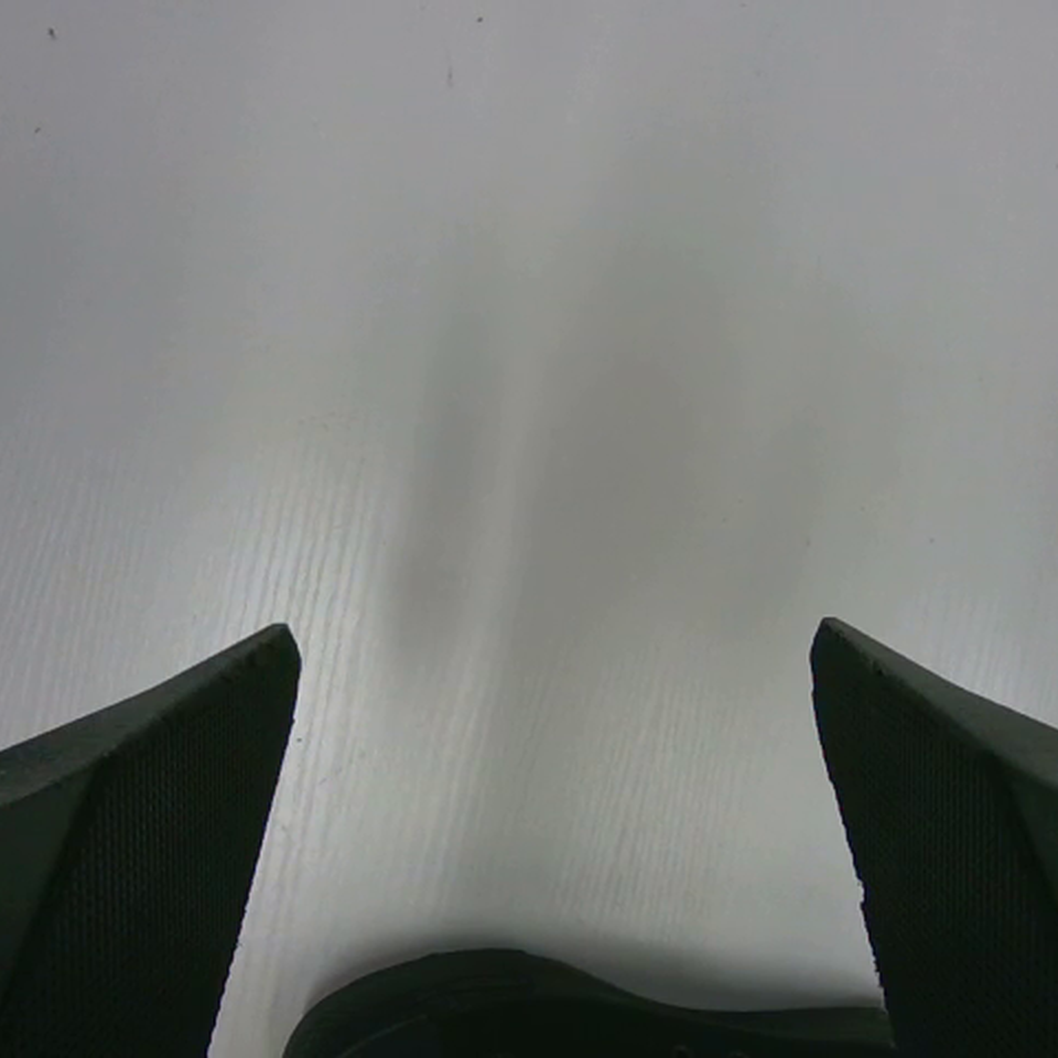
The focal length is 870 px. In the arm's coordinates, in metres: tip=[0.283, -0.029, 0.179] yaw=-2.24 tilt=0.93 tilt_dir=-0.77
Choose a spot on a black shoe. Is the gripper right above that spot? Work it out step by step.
Black shoe: pixel (463, 1003)
Spot straight below the gripper: (489, 606)
Error right in the picture ≈ -0.010 m
Error up in the picture ≈ -0.133 m
Picture right, in the arm's axes = (cos(yaw), sin(yaw)) = (cos(-2.24), sin(-2.24)) = (-0.620, -0.784)
Picture up, in the arm's axes = (-sin(yaw), cos(yaw)) = (0.784, -0.620)
Move = error right * picture right + error up * picture up = -0.010 * (-0.620, -0.784) + (-0.133) * (0.784, -0.620) = (-0.098, 0.090) m
Target = tip + move = (0.283, -0.029) + (-0.098, 0.090) = (0.185, 0.061) m
Length of the move = sqrt((-0.098)^2 + 0.090^2) = 0.133 m
Lined up (within 0.02 m)? 0.133 >= 0.02, so no
